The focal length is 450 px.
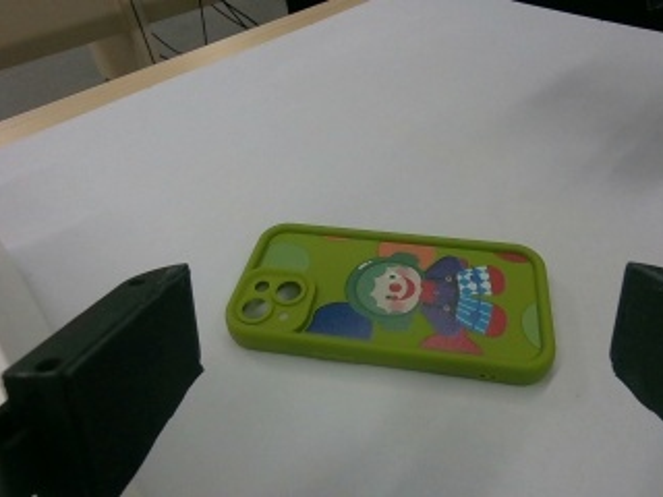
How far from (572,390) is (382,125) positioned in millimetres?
240

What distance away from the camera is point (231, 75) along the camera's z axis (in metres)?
0.437

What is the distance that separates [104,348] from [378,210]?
22.5 cm

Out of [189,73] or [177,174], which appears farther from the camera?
[189,73]

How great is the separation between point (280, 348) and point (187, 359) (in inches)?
4.91

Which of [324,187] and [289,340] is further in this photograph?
[324,187]

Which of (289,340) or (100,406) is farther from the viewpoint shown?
(289,340)

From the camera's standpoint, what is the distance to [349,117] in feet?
1.199

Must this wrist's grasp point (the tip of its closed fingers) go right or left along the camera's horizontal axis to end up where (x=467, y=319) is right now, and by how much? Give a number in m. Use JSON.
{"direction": "right", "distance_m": 0.044}

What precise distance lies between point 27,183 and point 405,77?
313 millimetres

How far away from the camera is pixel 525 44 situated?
0.447 metres

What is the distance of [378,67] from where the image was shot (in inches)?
16.92

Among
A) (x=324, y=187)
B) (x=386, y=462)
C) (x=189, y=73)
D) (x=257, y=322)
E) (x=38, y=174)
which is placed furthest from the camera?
(x=189, y=73)

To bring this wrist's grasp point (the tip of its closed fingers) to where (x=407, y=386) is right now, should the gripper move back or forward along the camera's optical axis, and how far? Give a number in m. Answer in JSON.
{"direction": "forward", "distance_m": 0.083}

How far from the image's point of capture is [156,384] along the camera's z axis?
80 mm

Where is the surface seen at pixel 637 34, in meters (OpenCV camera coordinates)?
(0.326, -0.229, 0.450)

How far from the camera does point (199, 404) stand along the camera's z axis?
0.651 feet

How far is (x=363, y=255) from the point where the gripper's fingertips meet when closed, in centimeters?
12.8

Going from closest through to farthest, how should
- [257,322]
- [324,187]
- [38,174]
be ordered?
[257,322] < [324,187] < [38,174]

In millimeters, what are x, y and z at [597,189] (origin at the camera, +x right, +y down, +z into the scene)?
(174, -39, 279)

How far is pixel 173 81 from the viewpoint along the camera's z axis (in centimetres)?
43.5

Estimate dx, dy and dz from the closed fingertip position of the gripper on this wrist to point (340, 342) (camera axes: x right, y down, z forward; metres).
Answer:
(-0.014, 0.035, 0.091)

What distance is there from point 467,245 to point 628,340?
154mm

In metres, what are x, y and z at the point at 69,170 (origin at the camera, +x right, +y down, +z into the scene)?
(-0.188, -0.056, 0.339)

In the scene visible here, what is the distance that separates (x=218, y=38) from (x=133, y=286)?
2379 millimetres

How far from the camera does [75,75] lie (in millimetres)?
2096

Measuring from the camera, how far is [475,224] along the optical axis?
0.265 m
